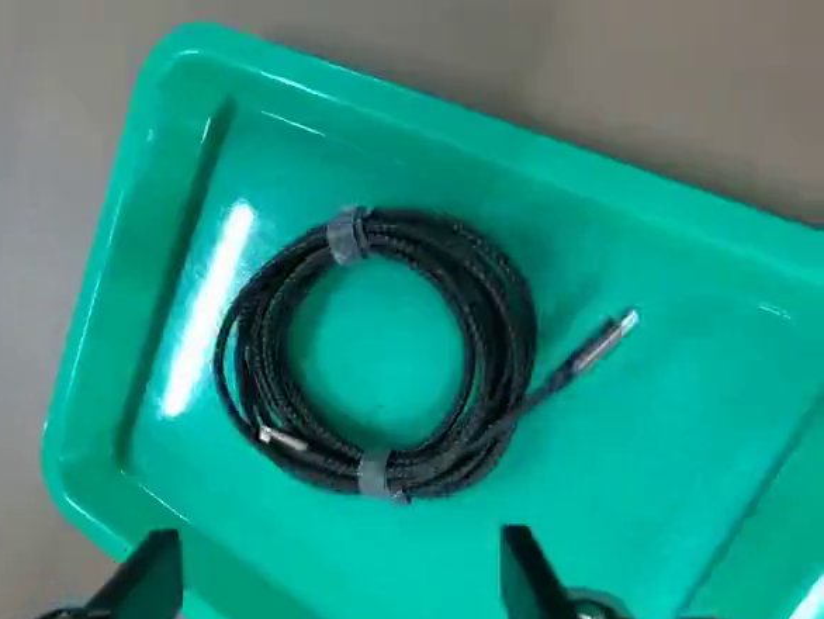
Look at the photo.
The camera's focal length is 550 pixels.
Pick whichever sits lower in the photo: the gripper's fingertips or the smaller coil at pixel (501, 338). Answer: The gripper's fingertips
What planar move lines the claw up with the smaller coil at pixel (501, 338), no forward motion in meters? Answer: Right 0.056 m, up 0.049 m
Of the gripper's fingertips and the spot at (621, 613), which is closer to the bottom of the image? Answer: The spot at (621, 613)
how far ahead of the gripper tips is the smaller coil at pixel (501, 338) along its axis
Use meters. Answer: 0.057 m
